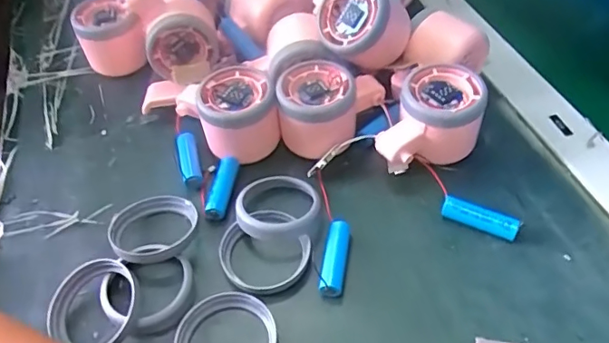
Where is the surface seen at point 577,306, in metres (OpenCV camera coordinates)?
(0.161, 0.080, 0.304)

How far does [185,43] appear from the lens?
0.417 metres

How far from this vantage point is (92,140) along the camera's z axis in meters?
0.422

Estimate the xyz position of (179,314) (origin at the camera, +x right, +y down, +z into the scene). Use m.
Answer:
(-0.076, 0.088, 0.316)

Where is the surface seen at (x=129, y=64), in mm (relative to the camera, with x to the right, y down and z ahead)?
(-161, -98, 473)

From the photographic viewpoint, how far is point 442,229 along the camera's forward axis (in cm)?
34.7

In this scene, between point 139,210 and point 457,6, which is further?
point 457,6

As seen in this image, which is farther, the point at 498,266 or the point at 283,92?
the point at 283,92

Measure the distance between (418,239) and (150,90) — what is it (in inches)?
9.86

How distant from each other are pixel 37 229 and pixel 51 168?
61 millimetres

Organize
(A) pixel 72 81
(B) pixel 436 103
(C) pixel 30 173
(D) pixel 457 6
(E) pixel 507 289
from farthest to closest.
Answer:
(D) pixel 457 6, (A) pixel 72 81, (C) pixel 30 173, (B) pixel 436 103, (E) pixel 507 289

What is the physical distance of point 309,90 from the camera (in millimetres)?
372

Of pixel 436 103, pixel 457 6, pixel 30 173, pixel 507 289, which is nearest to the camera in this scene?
pixel 507 289

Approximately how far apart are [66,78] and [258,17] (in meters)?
0.187

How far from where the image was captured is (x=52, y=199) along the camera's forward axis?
383 mm

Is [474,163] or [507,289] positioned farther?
[474,163]

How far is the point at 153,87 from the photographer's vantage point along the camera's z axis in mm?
436

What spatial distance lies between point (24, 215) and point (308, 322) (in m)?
0.223

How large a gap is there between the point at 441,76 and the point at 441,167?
0.066 metres

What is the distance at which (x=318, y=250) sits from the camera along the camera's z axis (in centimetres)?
33.1

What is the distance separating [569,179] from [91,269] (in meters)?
0.332

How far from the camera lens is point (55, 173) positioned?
0.406m

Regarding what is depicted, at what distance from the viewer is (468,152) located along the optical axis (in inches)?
14.96
